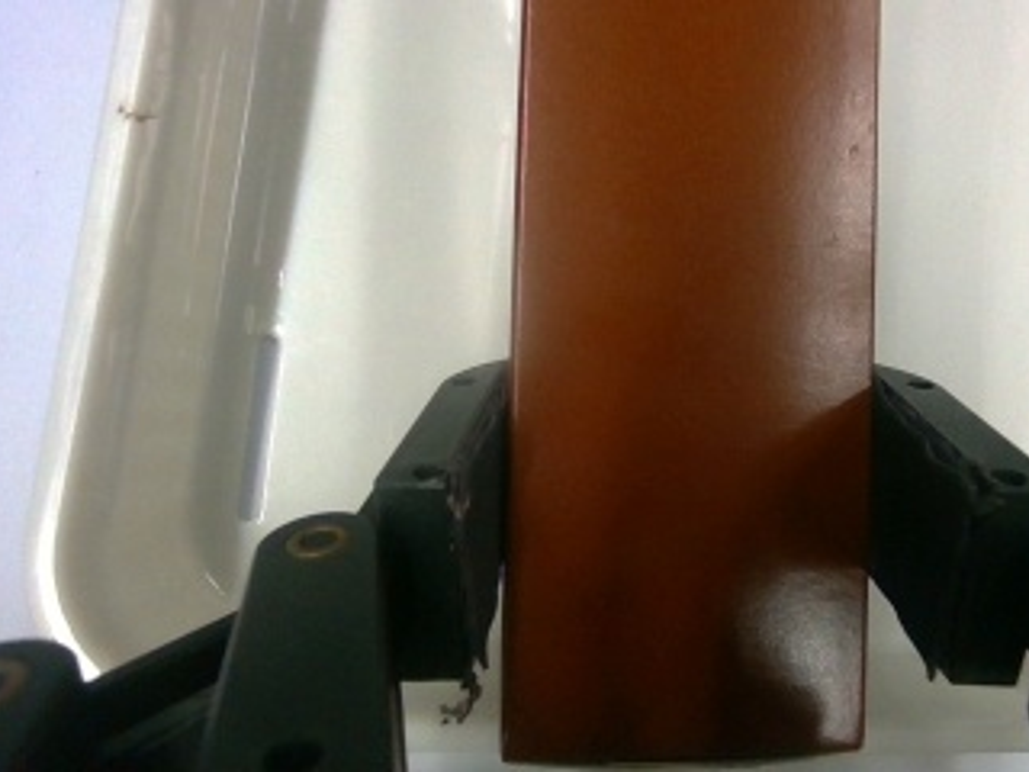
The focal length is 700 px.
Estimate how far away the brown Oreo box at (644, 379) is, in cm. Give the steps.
Real span ~ 4.2 cm
Endpoints: (517, 376), (870, 385)
Span in pixels = sqrt((870 - 517)**2 + (385 - 376)**2) = 353 px
Depth = focal length * real span / span in pixels = 700 * 4.2 / 353 = 8.3 cm
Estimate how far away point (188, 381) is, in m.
0.121
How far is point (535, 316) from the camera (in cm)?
8.2
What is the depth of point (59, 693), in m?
0.050
